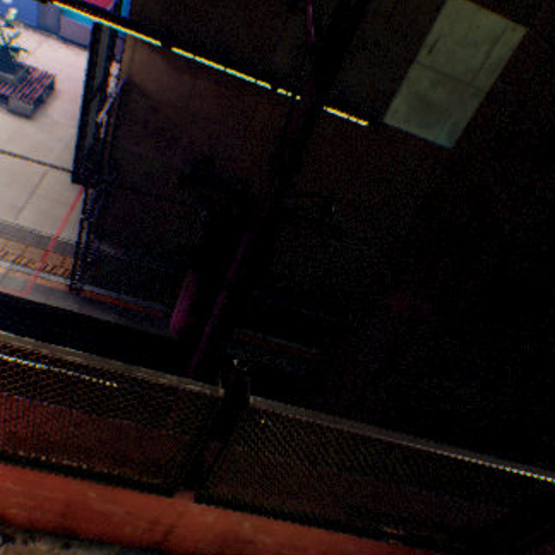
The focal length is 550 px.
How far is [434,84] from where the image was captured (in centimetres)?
1317

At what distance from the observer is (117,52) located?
2444cm

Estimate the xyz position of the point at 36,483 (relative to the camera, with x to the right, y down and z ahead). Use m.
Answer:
(-1.66, 1.43, 3.68)

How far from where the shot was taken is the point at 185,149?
14.3m

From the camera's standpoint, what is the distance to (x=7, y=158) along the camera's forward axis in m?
17.2

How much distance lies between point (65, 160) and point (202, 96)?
7029 mm

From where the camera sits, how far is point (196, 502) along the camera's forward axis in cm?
379

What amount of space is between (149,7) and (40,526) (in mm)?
11274

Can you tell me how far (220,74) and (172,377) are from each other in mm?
11500

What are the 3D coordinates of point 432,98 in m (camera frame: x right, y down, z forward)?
(3.67, -4.19, 13.37)

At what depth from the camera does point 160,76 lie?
43.2 ft

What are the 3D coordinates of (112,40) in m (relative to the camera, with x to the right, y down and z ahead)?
(-4.44, -6.28, 15.10)

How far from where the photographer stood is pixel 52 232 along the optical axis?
15.5 meters

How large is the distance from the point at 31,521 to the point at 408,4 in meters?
12.0

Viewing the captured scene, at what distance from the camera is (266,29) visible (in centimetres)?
1249

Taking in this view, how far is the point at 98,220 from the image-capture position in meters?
15.6
